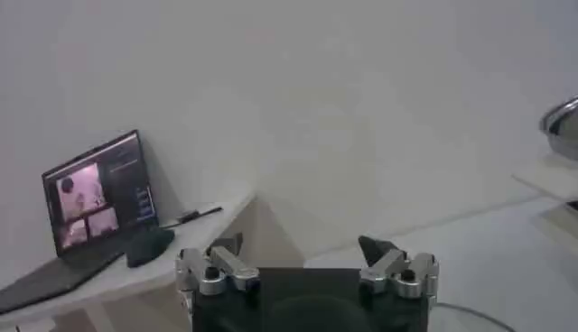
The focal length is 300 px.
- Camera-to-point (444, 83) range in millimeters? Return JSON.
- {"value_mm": 582}
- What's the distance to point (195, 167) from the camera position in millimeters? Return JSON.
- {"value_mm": 763}
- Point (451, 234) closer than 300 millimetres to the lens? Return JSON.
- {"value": false}
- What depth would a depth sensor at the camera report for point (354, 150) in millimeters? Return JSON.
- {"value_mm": 655}
